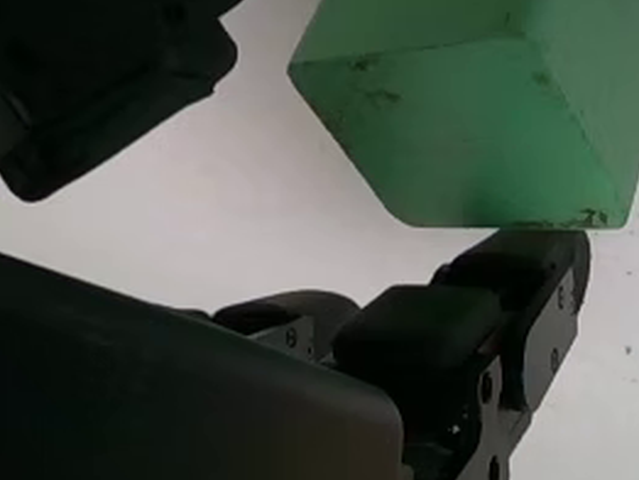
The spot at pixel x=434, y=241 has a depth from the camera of 28.4 cm.
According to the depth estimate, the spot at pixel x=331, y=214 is 29.3 cm from the camera.
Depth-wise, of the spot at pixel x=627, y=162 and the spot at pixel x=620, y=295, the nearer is the spot at pixel x=627, y=162.
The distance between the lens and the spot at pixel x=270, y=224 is 31.2 cm.
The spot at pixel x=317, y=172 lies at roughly 27.6 cm from the camera.
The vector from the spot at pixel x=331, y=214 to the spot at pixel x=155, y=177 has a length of 6.2 cm.
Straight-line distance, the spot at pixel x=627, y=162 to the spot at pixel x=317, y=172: 12.5 cm.
